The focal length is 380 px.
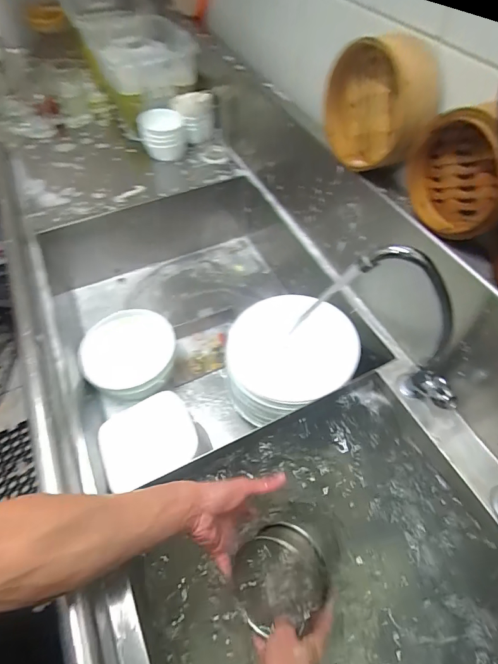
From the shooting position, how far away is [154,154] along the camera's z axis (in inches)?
38.03

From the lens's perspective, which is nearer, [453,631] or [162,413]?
[453,631]

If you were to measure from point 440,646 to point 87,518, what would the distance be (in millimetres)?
436

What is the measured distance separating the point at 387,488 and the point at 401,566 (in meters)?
0.097

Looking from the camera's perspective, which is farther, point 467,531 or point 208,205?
point 208,205

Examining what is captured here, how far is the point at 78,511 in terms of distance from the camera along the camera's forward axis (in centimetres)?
37.1

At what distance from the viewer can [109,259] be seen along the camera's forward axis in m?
1.017

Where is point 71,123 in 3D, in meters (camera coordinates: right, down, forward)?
(-0.546, -0.644, 1.134)

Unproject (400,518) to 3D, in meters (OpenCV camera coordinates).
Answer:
(0.216, 0.264, 0.544)

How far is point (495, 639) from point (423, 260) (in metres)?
0.466

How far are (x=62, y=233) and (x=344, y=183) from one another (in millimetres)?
704

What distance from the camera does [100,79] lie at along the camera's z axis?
111.8 centimetres

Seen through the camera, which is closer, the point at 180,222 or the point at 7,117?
the point at 180,222

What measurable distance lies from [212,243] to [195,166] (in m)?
0.207

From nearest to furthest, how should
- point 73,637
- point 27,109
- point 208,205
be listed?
point 73,637 < point 208,205 < point 27,109

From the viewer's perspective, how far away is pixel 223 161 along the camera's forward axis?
3.152 feet

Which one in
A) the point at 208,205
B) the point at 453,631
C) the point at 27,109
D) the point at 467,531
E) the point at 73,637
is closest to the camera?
the point at 73,637

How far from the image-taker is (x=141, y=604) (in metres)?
0.494

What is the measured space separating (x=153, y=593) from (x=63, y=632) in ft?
0.448

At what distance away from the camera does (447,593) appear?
493mm

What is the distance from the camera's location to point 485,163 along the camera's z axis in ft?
1.384

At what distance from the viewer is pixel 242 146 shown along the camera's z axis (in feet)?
3.134

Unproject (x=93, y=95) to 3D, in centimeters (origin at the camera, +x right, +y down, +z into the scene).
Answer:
(-52.3, -79.6, 122.9)
